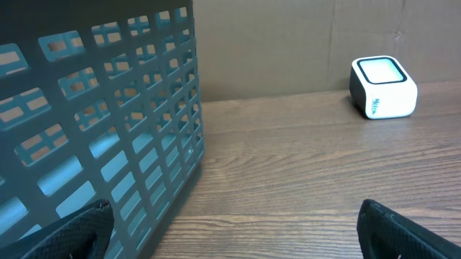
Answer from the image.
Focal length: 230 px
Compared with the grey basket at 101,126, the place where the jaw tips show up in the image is lower.
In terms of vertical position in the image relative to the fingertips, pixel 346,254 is further down.
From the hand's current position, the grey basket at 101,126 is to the left.
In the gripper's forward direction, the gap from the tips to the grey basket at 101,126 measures 8 cm.
